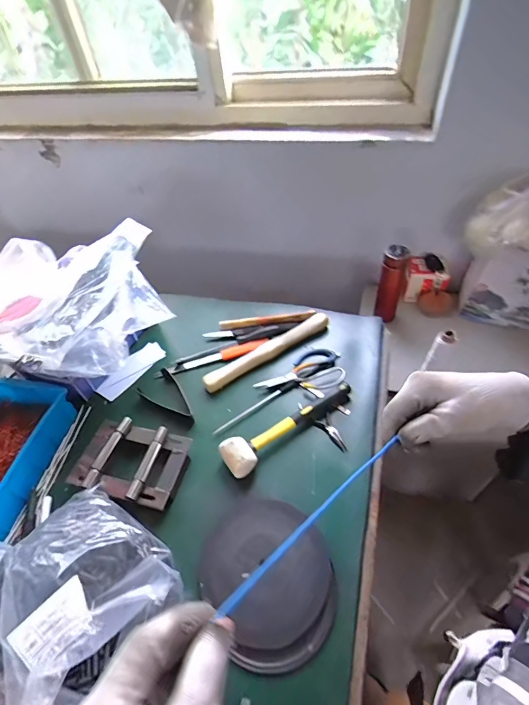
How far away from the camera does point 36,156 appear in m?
1.264

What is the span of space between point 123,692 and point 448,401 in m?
0.287

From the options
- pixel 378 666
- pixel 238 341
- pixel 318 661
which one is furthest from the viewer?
pixel 378 666

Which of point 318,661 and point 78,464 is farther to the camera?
point 78,464

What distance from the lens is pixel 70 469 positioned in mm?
702

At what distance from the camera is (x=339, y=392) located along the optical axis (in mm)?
758

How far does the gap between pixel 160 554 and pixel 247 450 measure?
0.697ft

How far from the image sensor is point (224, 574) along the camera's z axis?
1.879 feet

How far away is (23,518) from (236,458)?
395 millimetres

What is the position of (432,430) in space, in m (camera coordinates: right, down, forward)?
(0.143, 0.066, 0.318)

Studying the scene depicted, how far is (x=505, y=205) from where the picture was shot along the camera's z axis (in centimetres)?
92.0

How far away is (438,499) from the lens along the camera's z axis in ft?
4.611

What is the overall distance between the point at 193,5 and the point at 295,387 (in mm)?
859

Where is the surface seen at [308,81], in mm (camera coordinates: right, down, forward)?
(160, -981, 1354)

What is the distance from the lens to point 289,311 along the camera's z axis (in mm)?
967

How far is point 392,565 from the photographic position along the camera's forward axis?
1277 millimetres

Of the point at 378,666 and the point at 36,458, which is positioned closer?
the point at 36,458

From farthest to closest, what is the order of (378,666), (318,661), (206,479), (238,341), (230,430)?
(378,666), (238,341), (230,430), (206,479), (318,661)

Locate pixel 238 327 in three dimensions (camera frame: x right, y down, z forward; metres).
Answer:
(-0.065, -0.061, 0.934)

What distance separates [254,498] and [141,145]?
4.033 ft

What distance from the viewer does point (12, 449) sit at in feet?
2.405

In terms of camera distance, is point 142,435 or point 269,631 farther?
point 142,435
